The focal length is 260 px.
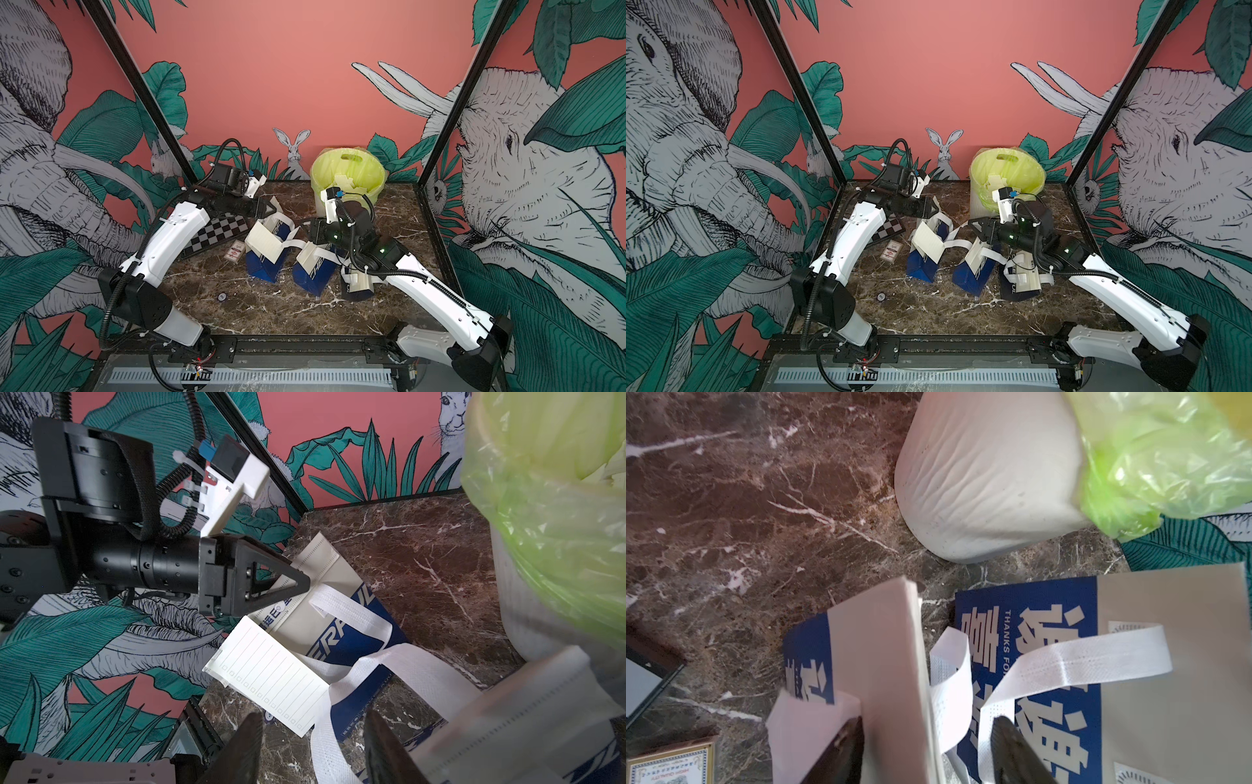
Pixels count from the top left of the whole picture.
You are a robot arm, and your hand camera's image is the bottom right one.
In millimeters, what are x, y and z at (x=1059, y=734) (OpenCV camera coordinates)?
(100, 114, 229)

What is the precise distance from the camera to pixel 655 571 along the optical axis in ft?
0.804

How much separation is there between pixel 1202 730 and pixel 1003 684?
113 mm

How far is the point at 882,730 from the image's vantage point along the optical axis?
0.088 meters

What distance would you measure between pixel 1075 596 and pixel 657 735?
0.397 metres

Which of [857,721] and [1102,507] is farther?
[1102,507]

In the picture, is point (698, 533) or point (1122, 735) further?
point (698, 533)

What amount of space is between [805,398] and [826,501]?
14.3 centimetres

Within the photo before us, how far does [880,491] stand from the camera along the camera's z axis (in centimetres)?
37.1

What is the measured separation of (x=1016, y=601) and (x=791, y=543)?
0.270m

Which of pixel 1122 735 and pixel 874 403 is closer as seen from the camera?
pixel 1122 735

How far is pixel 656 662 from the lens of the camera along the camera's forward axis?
0.217 metres

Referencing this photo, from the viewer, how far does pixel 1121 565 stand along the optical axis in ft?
2.016

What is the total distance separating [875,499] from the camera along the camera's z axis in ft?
1.201

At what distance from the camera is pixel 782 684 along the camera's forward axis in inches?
11.06

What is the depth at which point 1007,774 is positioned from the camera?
0.270 ft

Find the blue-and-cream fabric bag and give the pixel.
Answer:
(884, 657)

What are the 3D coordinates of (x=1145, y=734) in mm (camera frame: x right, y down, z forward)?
(138, 91, 186)
